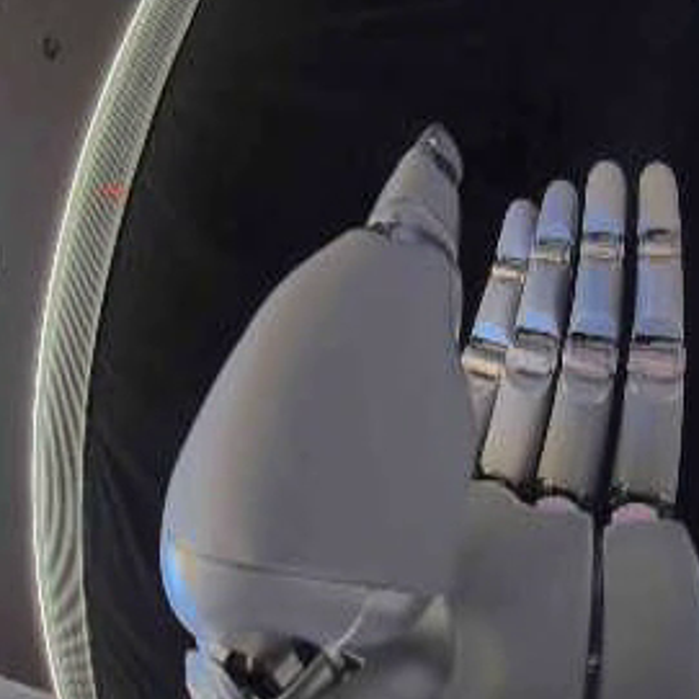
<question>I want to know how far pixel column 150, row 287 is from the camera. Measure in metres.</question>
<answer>Roughly 0.876 metres.</answer>
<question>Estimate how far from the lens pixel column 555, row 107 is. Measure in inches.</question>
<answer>Approximately 18.1 inches.</answer>
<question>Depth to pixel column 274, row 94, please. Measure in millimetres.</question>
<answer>749 millimetres.</answer>
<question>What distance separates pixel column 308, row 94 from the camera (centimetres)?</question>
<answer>Close to 70.1 centimetres.</answer>
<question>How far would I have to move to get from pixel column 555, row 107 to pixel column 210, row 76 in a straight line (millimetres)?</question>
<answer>About 961 millimetres apart.</answer>
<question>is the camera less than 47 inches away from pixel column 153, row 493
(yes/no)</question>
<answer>Yes.</answer>
